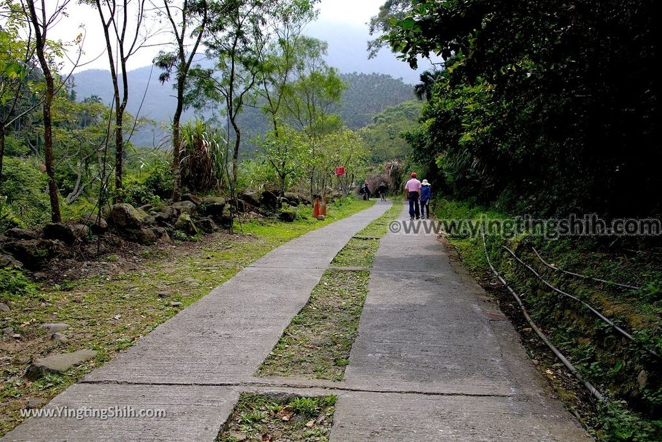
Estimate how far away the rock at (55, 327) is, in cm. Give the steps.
Edge pixels: (41, 327), (68, 325)
Real size ≈ 25.6 cm
Size in pixels = sqrt((68 - 41)^2 + (327 - 325)^2) = 27 px
Focal length ≈ 460 px
Distance = focal length * real size / size in pixels = 460 * 25.6 / 27 = 436.1 cm
